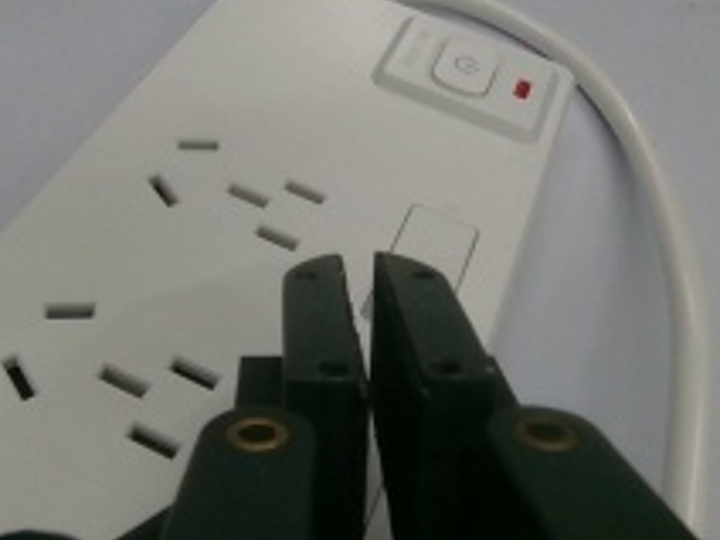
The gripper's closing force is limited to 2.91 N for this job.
> What is the distance between the camera and the switch seen at (466,73), in metres?
0.169
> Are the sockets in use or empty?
The sockets in view are empty, with nothing plugged in.
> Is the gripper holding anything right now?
No, there is nothing between the gripper's fingers.
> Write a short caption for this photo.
Robot gripper above a white power strip
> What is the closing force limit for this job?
2.91 N
